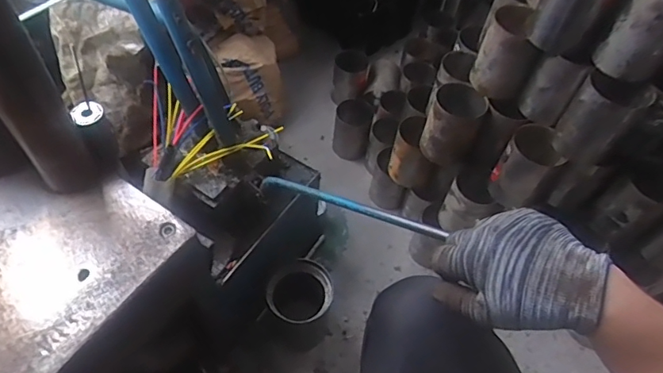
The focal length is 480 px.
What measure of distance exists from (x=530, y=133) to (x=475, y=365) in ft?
1.44

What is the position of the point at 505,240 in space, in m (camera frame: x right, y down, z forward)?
(0.145, 0.045, 0.401)

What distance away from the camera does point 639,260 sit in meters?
0.82

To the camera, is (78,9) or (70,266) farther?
(78,9)

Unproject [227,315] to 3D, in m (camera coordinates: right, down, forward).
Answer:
(-0.200, 0.247, 0.921)

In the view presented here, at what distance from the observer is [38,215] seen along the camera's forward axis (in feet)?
1.95

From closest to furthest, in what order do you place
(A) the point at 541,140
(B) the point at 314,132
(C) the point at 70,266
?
(C) the point at 70,266, (A) the point at 541,140, (B) the point at 314,132

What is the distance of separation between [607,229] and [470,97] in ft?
1.06

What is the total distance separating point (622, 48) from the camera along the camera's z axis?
664mm

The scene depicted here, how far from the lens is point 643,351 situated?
372 mm

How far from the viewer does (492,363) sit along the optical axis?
526 millimetres

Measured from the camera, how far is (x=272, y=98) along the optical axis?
1.22m

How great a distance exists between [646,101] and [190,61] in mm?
642

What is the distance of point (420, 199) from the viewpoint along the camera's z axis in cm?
103.9

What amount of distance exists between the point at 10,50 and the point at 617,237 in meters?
0.90

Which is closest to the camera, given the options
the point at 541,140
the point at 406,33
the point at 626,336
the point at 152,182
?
the point at 626,336

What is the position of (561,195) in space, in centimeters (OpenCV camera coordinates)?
(39.7, 1.6, 82.9)

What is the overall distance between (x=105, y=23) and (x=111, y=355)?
539 millimetres

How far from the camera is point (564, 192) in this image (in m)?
0.82

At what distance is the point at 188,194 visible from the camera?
734mm

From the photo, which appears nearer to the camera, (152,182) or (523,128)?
(152,182)

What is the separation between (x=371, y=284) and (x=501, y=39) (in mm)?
556

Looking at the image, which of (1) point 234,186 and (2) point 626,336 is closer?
(2) point 626,336
